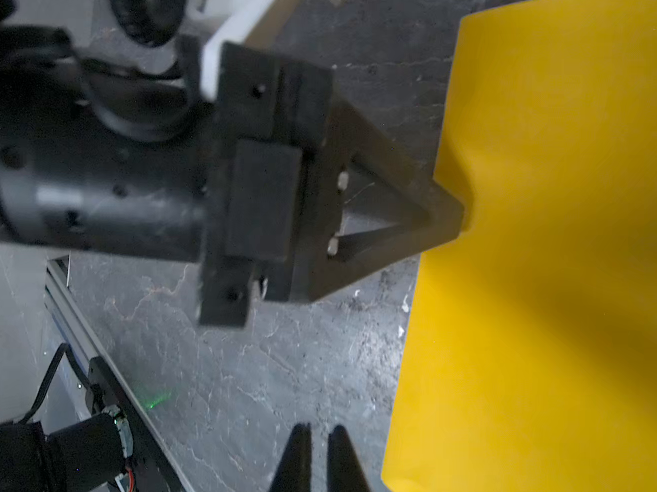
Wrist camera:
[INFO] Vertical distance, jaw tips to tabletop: 0.087 m.
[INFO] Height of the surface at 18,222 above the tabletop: 0.135 m.
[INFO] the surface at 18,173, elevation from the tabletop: 0.136 m.
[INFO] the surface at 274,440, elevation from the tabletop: 0.000 m.
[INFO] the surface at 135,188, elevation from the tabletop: 0.115 m.
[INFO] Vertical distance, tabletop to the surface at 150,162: 0.112 m.
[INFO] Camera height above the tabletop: 0.159 m.
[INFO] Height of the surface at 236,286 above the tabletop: 0.105 m.
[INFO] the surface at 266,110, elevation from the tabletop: 0.104 m.
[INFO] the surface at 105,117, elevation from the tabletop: 0.120 m.
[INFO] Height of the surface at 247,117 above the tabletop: 0.107 m.
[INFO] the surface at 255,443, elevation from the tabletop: 0.000 m.
